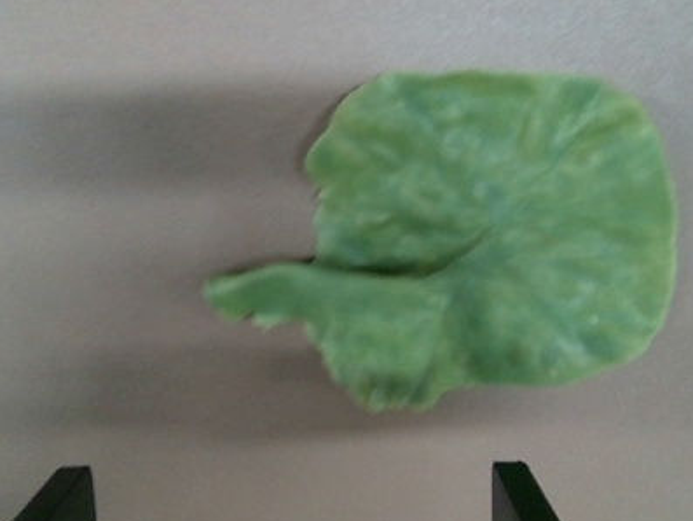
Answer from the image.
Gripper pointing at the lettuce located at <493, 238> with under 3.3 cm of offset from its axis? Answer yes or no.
No.
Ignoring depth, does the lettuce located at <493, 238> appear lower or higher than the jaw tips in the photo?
Higher.
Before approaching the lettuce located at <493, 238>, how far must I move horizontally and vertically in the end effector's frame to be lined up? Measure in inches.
2.3 in right; 2.0 in up.
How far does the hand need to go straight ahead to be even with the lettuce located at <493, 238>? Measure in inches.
Approx. 2.0 in.
